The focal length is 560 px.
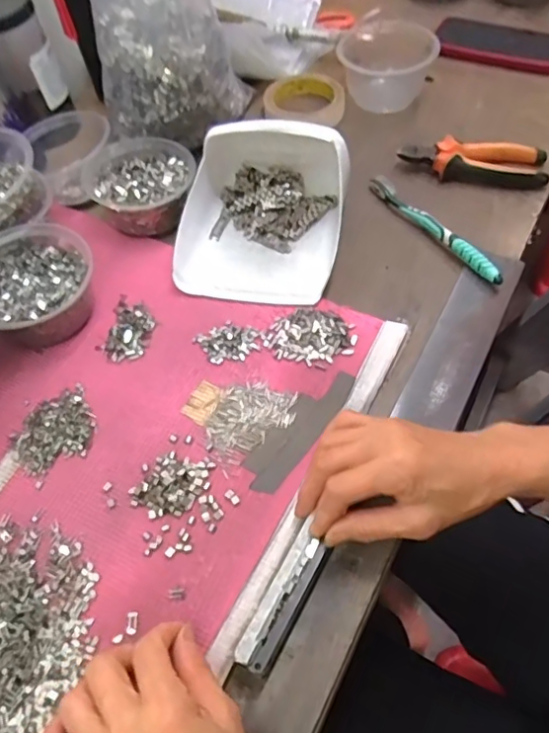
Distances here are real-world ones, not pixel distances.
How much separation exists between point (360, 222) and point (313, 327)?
0.156 metres

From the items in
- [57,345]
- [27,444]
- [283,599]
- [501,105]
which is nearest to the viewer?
[283,599]

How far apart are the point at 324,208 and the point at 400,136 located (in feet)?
0.502

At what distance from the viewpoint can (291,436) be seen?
0.439 meters

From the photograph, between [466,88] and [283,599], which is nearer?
[283,599]

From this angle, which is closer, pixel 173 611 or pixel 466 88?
pixel 173 611

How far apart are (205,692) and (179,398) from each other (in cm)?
22.3

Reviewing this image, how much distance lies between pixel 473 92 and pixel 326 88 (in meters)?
0.183

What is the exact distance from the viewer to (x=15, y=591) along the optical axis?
0.384 meters

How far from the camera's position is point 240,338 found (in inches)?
19.29

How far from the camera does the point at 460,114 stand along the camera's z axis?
67.6 centimetres

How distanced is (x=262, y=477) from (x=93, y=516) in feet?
0.424

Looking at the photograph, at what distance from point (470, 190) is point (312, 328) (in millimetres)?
252

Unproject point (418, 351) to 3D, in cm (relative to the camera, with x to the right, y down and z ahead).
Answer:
(12.3, -1.3, 47.6)

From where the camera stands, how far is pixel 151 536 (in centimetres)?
40.2

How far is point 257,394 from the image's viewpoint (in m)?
0.459

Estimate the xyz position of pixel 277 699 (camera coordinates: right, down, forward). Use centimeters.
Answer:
(0.2, 21.2, 35.2)

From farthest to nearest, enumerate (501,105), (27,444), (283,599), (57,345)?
1. (501,105)
2. (57,345)
3. (27,444)
4. (283,599)

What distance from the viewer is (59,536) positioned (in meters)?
0.408

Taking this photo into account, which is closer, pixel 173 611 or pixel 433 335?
pixel 173 611

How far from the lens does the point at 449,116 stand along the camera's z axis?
0.675 metres

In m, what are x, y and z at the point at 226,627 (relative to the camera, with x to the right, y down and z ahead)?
(-0.032, 0.172, 0.366)

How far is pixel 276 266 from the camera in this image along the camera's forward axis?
540 mm
